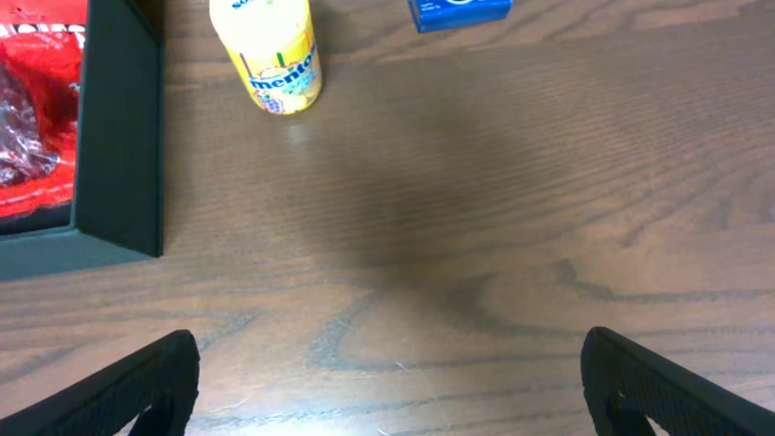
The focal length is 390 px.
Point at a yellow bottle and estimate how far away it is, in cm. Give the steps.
Location: (264, 30)
Endpoints: (233, 60), (316, 44)
Size in pixels = √((316 − 233)² + (60 − 44)²) = 85 px
Real size ≈ 5.2 cm
Distance = focal length × real size / size in pixels = 390 × 5.2 / 85 = 23.9 cm
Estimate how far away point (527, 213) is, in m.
0.28
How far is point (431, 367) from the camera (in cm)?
25.1
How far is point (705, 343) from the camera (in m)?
0.26
